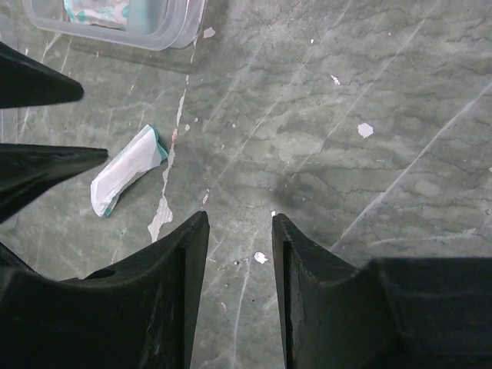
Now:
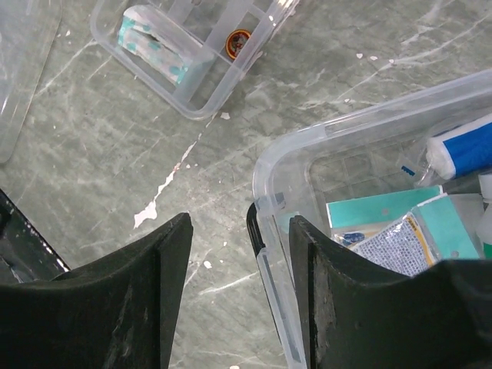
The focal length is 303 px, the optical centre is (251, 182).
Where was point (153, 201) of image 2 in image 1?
[162, 197]
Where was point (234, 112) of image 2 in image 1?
[218, 20]
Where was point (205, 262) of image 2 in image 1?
[256, 255]
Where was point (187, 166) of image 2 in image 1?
[187, 127]
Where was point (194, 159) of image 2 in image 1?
[192, 113]
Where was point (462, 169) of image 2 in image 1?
out of view
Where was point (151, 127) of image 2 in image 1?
[131, 102]
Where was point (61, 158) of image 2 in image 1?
[59, 194]
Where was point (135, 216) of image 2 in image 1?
[149, 227]
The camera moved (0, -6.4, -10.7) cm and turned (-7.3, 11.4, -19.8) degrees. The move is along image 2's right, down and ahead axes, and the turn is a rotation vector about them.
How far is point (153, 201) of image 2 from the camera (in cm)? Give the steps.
Same point in image 1: (162, 197)
Lens distortion: small
With the camera's turn undone = (162, 197) rotated by (7.3, -11.4, 19.8) degrees = (99, 114)
Shift in y = 114 - 201 = -87 px
Pixels from centre = 114 - 182 = -68 px
Depth = (focal length * move down - pixels from centre * move ahead) / shift = (303 * (-6.4) - (-68) * (-10.7)) / (-87) = (-1939.2 - 727.6) / (-87) = -2666.8 / (-87) = 30.7 cm
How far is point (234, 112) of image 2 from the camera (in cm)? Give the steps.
Same point in image 1: (218, 20)
Lens distortion: small
With the camera's turn undone = (218, 20) rotated by (7.3, -11.4, 19.8) degrees = (222, -51)
Shift in y = -51 - 112 = -163 px
Pixels from centre = -51 - 182 = -233 px
Depth = (focal length * move down - pixels from centre * move ahead) / shift = (303 * (-6.4) - (-233) * (-10.7)) / (-163) = (-1939.2 - 2493.1) / (-163) = -4432.3 / (-163) = 27.2 cm
